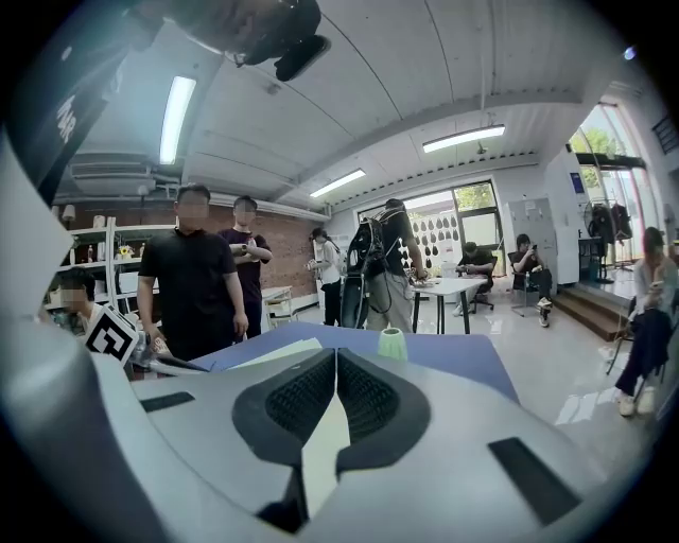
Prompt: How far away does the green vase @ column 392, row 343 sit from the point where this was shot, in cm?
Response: approximately 25 cm

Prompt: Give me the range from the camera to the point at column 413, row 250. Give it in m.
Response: approximately 1.15 m

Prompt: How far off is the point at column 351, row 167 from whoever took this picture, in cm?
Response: approximately 290 cm

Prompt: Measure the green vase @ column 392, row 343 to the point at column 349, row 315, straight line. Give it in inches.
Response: approximately 39 in

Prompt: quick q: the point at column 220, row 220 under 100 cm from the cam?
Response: no

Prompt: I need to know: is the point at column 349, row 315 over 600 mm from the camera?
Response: yes

